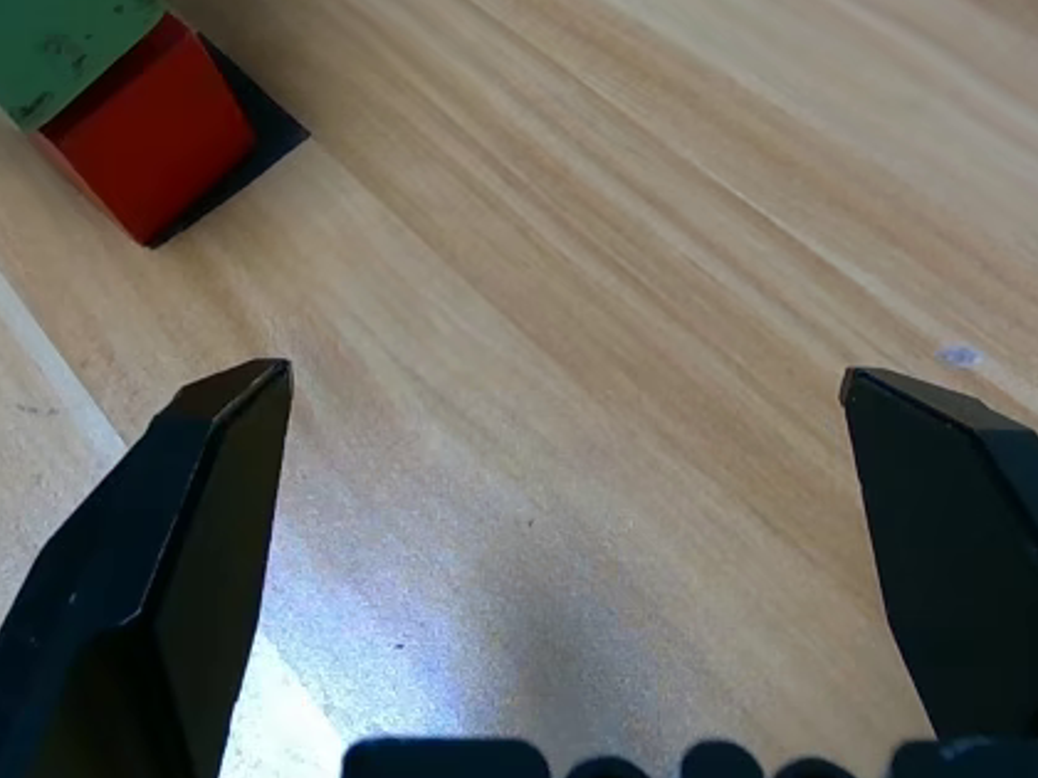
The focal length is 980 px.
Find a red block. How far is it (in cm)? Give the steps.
Pixel: (149, 129)
Opposite edges: (93, 191), (221, 71)
Apparent size = sqrt((221 - 93)^2 + (191 - 71)^2) = 175 px
True size ≈ 4.1 cm
Depth = focal length * true size / apparent size = 980 * 4.1 / 175 = 23.0 cm
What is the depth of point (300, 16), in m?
0.28
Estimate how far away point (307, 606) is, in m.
0.20
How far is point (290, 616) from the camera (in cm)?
19.5
